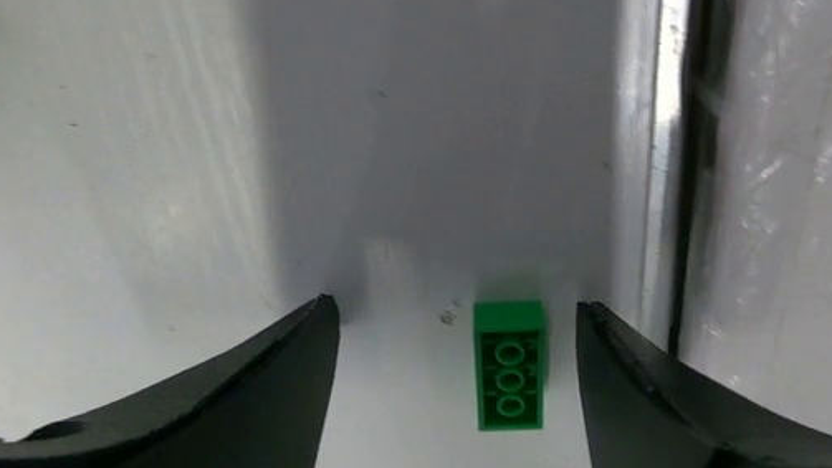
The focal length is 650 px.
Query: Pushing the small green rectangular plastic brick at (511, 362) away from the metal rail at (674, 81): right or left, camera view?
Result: Left
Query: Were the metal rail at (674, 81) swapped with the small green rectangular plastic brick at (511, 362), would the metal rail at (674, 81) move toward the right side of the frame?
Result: No
